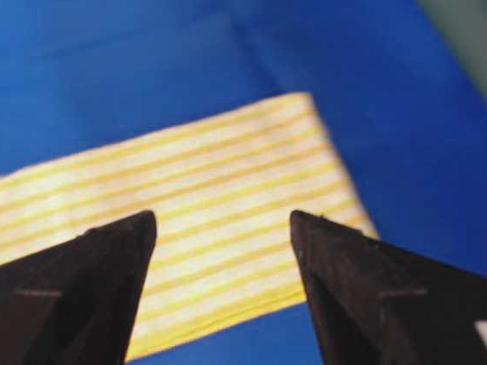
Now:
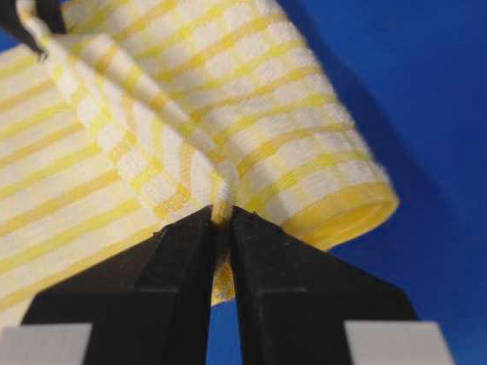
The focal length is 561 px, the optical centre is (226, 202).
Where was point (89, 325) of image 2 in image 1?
on the gripper
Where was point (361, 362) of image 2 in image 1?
on the gripper
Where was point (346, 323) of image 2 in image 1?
on the gripper
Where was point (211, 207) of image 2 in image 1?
moved
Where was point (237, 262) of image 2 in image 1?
on the gripper
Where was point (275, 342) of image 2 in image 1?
on the gripper
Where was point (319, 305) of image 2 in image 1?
on the gripper
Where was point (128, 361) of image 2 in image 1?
on the gripper
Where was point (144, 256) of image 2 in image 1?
on the gripper
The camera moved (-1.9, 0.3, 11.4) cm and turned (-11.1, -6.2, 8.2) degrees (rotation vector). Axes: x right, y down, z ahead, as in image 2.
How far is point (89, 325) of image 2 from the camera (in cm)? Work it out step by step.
Same point in image 1: it moves with the camera, so can't triangulate
Depth ≈ 7.9 cm
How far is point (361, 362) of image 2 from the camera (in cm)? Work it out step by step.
Same point in image 1: it moves with the camera, so can't triangulate
Depth ≈ 7.6 cm
